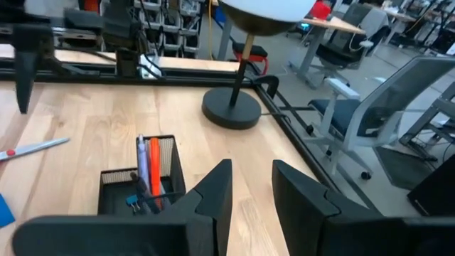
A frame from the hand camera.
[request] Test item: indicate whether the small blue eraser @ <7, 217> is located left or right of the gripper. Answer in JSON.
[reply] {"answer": "left"}
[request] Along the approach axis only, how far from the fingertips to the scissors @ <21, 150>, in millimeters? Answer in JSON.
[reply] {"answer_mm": 238}
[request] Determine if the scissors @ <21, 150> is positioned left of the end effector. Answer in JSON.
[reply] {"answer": true}
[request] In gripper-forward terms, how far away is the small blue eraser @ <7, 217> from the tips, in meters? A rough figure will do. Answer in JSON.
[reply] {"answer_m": 0.14}
